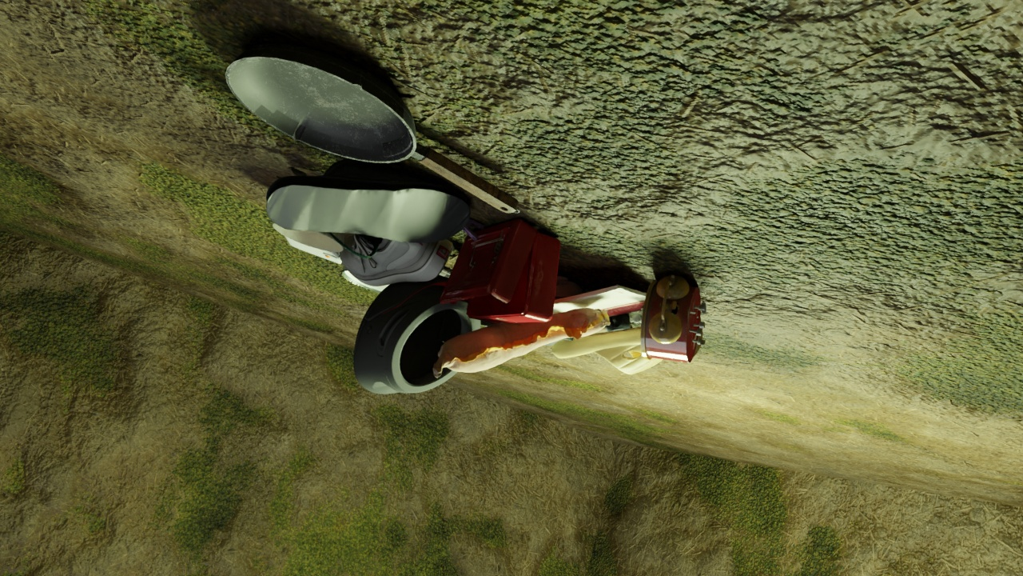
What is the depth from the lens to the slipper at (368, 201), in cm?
96.2
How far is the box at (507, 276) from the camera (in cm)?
105.9
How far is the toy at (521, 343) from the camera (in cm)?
109.9
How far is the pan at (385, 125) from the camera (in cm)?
80.8
